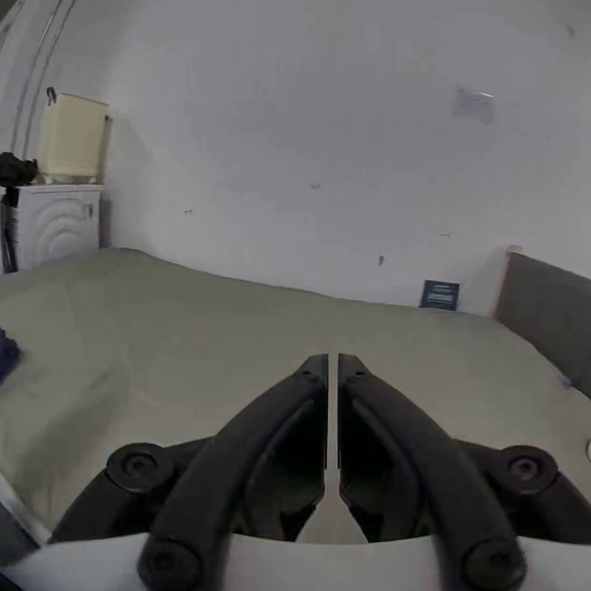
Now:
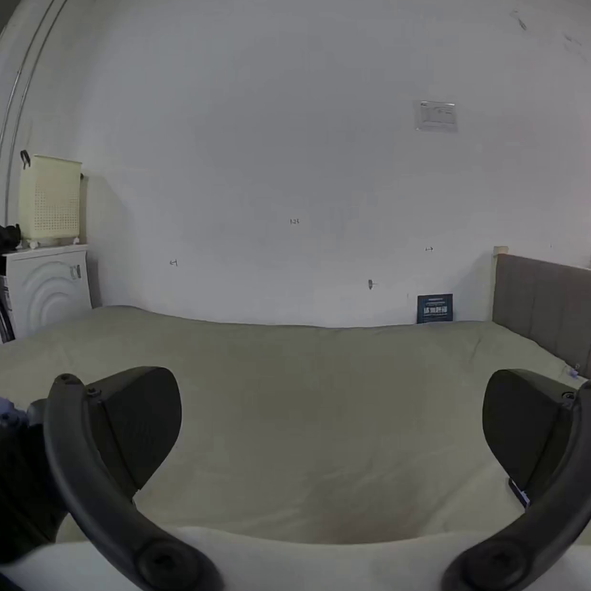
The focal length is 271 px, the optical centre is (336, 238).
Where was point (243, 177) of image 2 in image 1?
[269, 135]
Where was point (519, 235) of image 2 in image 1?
[535, 239]
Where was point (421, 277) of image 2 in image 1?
[431, 262]
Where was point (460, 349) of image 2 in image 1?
[460, 339]
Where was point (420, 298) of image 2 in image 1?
[427, 283]
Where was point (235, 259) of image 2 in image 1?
[250, 216]
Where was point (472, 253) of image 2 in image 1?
[486, 248]
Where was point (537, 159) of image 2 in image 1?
[565, 168]
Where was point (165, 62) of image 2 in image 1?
[204, 14]
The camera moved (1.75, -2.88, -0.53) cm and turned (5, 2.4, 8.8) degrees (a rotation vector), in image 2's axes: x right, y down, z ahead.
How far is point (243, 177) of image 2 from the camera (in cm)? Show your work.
In image 1: (269, 135)
Lens distortion: too large to triangulate
Depth ≈ 120.7 cm
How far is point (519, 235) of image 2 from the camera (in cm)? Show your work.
In image 1: (535, 239)
Lens distortion: too large to triangulate
Depth ≈ 118.9 cm
